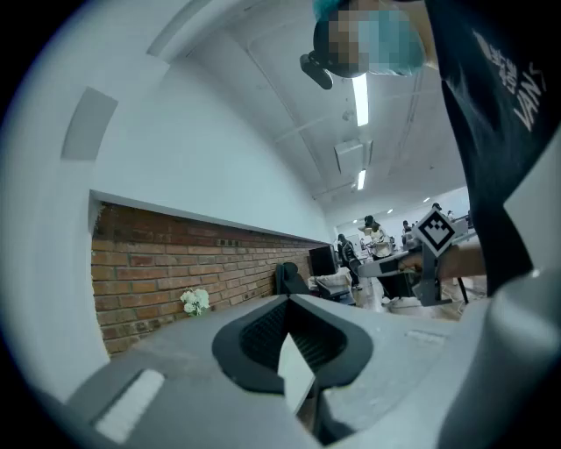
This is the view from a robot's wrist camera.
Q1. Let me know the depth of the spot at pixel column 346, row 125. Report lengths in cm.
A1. roughly 182.6 centimetres

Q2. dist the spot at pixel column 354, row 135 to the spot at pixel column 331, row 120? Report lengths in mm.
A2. roughly 630 millimetres

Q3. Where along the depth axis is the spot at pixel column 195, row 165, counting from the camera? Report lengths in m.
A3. roughly 0.632 metres

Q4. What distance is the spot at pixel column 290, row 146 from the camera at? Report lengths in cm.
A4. roughly 215.1 centimetres

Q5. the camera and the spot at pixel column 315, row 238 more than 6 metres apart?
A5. nope

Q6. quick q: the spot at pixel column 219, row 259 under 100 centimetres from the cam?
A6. yep

